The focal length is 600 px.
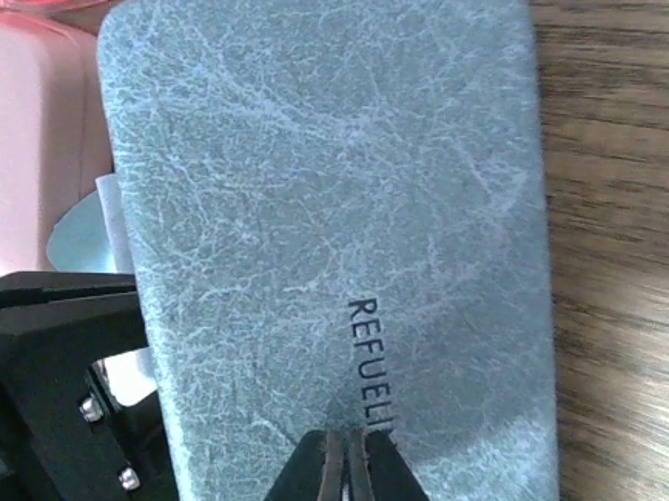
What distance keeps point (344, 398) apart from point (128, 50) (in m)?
0.063

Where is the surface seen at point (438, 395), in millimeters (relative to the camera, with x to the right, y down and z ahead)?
(18, 25, 103)

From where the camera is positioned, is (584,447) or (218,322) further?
(584,447)

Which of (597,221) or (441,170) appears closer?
(441,170)

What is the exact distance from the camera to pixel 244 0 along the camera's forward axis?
3.46 inches

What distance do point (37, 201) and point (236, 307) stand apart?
0.152m

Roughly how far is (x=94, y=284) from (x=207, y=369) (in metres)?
0.076

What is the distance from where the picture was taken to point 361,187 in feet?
0.304

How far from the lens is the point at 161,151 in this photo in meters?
0.089

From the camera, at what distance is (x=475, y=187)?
9.6 cm

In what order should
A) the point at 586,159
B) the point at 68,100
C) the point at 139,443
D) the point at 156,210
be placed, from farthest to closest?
the point at 68,100 > the point at 139,443 > the point at 586,159 > the point at 156,210

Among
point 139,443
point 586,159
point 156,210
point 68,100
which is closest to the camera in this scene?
point 156,210

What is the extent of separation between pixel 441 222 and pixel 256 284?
0.102 ft

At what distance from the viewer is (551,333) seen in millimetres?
106

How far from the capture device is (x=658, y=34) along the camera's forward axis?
110 mm

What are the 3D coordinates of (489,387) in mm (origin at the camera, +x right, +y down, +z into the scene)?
(27, 24, 104)

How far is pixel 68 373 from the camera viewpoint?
0.132 meters

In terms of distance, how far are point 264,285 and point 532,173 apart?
0.047 meters

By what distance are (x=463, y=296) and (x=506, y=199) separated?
1.8 cm

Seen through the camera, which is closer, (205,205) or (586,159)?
(205,205)

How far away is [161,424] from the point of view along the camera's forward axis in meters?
0.164

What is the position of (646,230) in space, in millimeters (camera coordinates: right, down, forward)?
(61, -4, 117)

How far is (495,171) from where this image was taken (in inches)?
3.81
